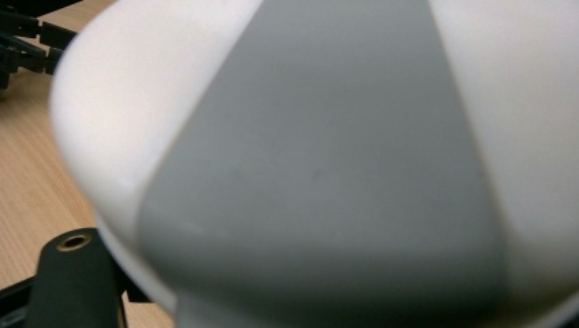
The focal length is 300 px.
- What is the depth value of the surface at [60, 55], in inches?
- about 11.1 in
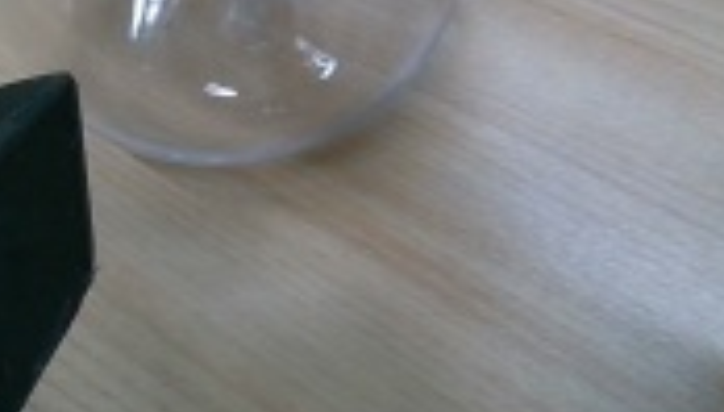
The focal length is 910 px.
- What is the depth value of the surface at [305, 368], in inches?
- about 4.9 in
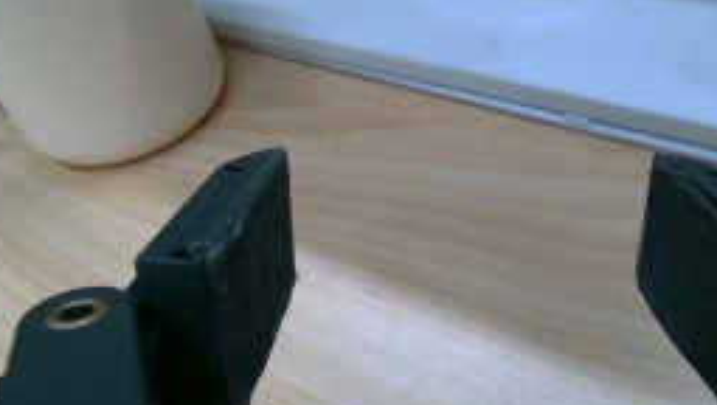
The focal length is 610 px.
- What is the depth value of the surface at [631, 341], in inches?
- about 6.2 in
